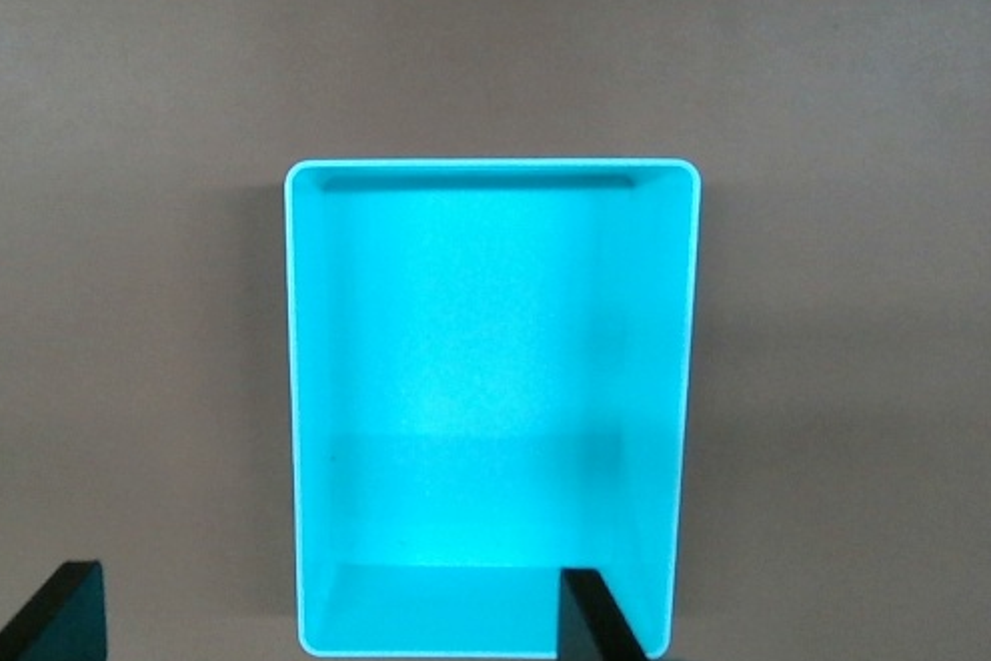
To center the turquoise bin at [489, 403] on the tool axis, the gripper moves 88 mm to the right and 62 mm down.
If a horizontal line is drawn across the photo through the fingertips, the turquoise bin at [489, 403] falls above it.
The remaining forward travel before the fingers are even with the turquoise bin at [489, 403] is 401 mm.
